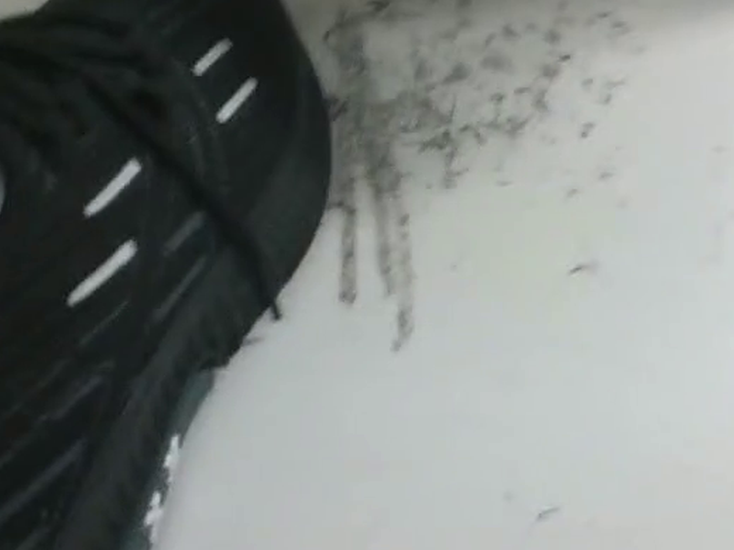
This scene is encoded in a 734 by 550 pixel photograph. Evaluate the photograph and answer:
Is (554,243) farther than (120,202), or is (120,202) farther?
(554,243)

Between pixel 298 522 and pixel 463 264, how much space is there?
0.087 meters

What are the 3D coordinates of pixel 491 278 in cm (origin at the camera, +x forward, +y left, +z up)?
(33.0, -3.2, -0.1)

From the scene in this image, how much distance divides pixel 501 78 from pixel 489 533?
0.166 m

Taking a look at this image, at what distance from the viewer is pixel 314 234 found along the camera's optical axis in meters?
0.354

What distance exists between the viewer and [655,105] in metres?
0.370

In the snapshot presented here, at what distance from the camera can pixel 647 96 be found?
1.223ft

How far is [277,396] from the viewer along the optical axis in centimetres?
31.5

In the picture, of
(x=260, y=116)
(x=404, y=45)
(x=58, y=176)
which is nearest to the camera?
(x=58, y=176)

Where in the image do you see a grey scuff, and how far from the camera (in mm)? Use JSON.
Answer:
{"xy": [436, 99], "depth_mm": 391}

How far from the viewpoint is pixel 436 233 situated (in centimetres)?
34.7

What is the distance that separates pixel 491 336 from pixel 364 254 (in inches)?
1.91

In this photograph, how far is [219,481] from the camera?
0.300 meters

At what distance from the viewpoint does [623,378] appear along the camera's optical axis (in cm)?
29.8

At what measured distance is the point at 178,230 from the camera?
0.294m

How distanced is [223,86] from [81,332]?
87 millimetres

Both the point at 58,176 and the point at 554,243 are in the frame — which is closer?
the point at 58,176

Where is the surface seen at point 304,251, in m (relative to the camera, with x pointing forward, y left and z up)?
(0.348, 0.017, 0.006)
